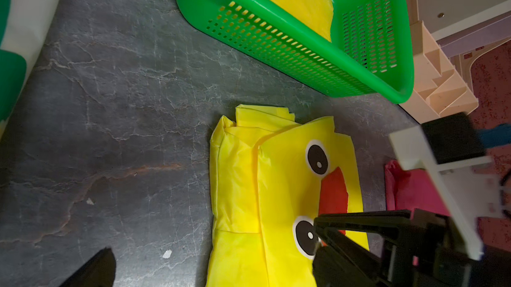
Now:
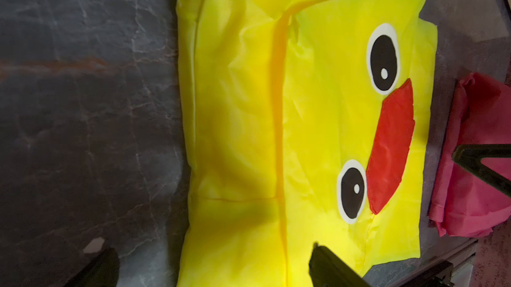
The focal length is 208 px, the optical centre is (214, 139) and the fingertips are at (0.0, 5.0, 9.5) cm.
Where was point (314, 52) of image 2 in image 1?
[271, 160]
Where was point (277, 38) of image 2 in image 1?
[253, 154]
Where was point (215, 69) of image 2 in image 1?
[227, 167]
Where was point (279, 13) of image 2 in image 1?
[253, 143]
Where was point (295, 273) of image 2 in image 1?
[274, 285]
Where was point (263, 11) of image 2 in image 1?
[246, 144]
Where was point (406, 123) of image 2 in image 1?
[341, 194]
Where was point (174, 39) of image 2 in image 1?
[207, 153]
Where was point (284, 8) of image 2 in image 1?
[255, 140]
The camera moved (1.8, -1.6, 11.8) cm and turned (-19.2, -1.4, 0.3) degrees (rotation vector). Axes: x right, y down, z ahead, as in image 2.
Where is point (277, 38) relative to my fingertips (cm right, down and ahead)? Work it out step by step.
Match in image 1: (253, 154)
Lens distortion: small, but non-square pixels can throw off triangulation
Estimated depth ≈ 9.6 cm
Right of the camera ≈ 2.9 cm
Down from the camera ≈ -4.4 cm
Offset = (right, down, depth) - fingertips = (2.9, -4.4, 9.6) - (0.0, 5.0, 9.5) = (2.9, -9.4, 0.1) cm
Between the fingers? no
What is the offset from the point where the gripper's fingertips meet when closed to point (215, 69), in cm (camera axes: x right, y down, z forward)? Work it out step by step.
Match in image 1: (227, 167)
Lens distortion: small, but non-square pixels can throw off triangulation
Estimated depth ≈ 9.3 cm
Right of the camera = (x - centre x) · depth / focal length = (215 - 214) · 9.3 / 208 = 0.0 cm
Down from the camera = (y - centre y) · depth / focal length = (69 - 139) · 9.3 / 208 = -3.1 cm
Offset = (right, down, depth) - fingertips = (0.0, -3.1, 9.3) - (0.0, 5.0, 9.5) = (0.0, -8.1, -0.2) cm
Between the fingers? no
